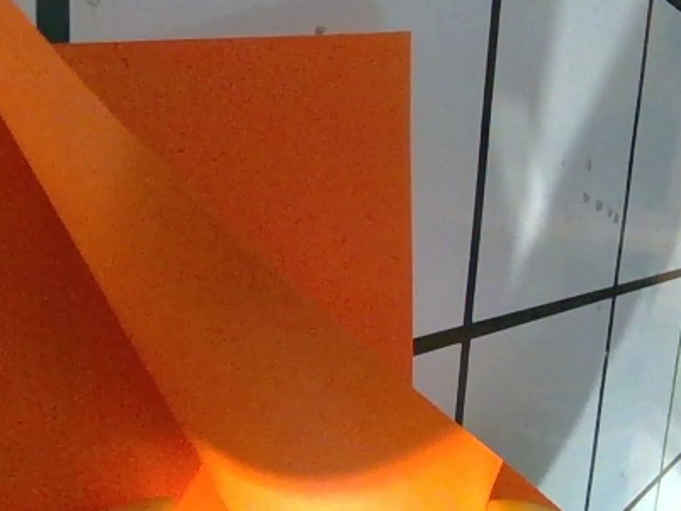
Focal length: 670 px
**Taking 5 inches as the threshold, is the surface at 398,435 beyond it from the camera?**
no

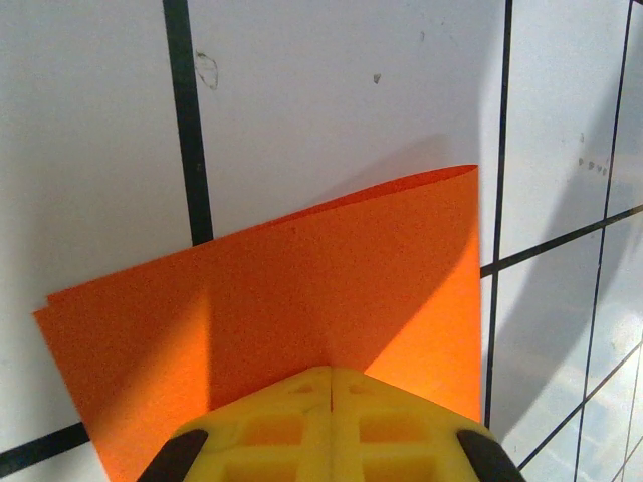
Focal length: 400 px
**Taking 8 inches as the threshold, is the surface at 466,82 beyond it from the camera?**
no

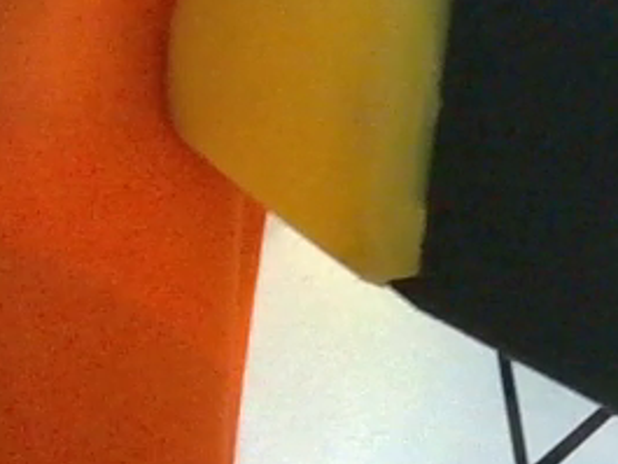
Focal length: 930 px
**Taking 2 inches as the threshold, is the surface at 528,357 beyond it from the camera?**
yes

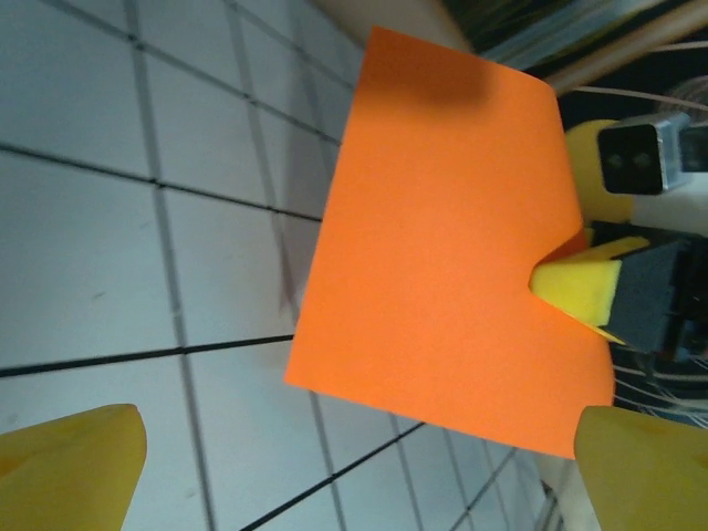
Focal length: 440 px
**Taking 20 inches as the threshold, is the surface at 357,230 beyond it from the camera?**
no

